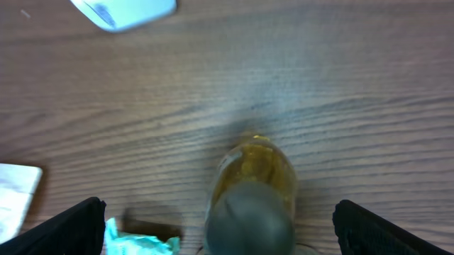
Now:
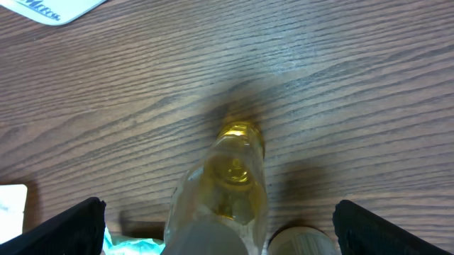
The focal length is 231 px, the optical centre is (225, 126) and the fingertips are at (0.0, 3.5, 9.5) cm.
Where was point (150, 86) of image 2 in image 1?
[180, 94]
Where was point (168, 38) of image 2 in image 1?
[204, 56]
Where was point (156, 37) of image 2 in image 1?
[194, 54]
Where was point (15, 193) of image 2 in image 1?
[26, 175]
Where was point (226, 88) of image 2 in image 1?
[248, 106]
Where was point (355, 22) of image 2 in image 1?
[363, 68]
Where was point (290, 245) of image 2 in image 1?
out of view
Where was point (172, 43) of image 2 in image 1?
[207, 61]
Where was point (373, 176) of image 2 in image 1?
[370, 204]
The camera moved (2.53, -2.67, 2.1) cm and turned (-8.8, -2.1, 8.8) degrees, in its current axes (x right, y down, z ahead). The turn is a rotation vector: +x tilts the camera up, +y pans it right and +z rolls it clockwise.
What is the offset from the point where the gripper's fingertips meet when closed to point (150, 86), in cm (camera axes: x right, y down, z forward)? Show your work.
Same point in image 1: (180, 94)
Lens distortion: small
With the camera's turn undone = (180, 94) rotated by (8.8, 2.1, -8.8) degrees = (180, 64)
Shift in x = 180 − 150 = 30 px
Pixels from centre = 180 − 225 = -45 px
Depth = (focal length × move right − pixels from centre × move ahead) ÷ shift = (231 × 2.53 − (-45) × 2.1) ÷ 30 = (584.43 − (-94.5)) ÷ 30 = 678.93 ÷ 30 = 22.6 cm
Right of the camera = (x − centre x) × depth ÷ focal length = (150 − 225) × 22.6 ÷ 231 = -7.3 cm
Down from the camera = (y − centre y) × depth ÷ focal length = (86 − 126) × 22.6 ÷ 231 = -3.9 cm
From the fingertips = (right, down, depth) − fingertips = (-7.3, -3.9, 22.6) − (0.0, 3.5, 9.5) = (-7.3, -7.4, 13.1) cm
Would closing now pinch that exact spot? no
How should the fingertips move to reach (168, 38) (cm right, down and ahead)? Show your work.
Same point in image 1: (204, 56)
Lens distortion: small
With the camera's turn undone = (204, 56) rotated by (8.8, 2.1, -8.8) degrees = (198, 19)
Shift in x = 198 − 168 = 30 px
Pixels from centre = 198 − 225 = -27 px
Depth = (focal length × move right − pixels from centre × move ahead) ÷ shift = (231 × 2.53 − (-27) × 2.1) ÷ 30 = (584.43 − (-56.7)) ÷ 30 = 641.13 ÷ 30 = 21.4 cm
Right of the camera = (x − centre x) × depth ÷ focal length = (168 − 225) × 21.4 ÷ 231 = -5.3 cm
Down from the camera = (y − centre y) × depth ÷ focal length = (38 − 126) × 21.4 ÷ 231 = -8.2 cm
From the fingertips = (right, down, depth) − fingertips = (-5.3, -8.2, 21.4) − (0.0, 3.5, 9.5) = (-5.3, -11.7, 11.9) cm
Would closing now pinch that exact spot? no
